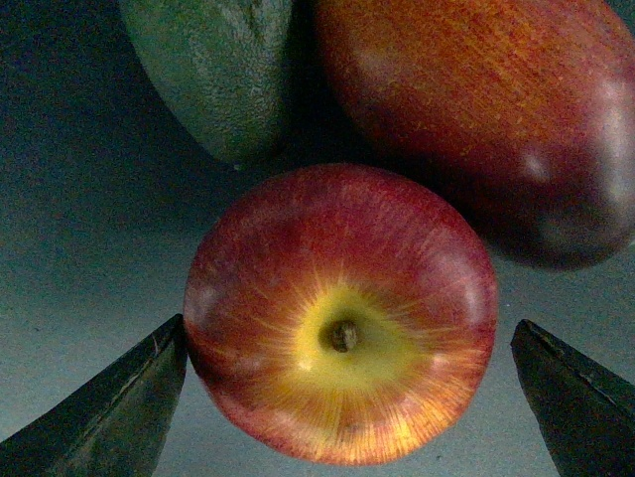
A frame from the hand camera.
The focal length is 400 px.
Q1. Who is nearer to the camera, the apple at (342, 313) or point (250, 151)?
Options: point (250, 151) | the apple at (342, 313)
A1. the apple at (342, 313)

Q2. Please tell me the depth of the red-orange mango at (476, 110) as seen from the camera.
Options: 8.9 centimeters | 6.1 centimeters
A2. 8.9 centimeters

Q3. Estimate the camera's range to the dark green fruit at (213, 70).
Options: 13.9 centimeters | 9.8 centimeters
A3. 9.8 centimeters

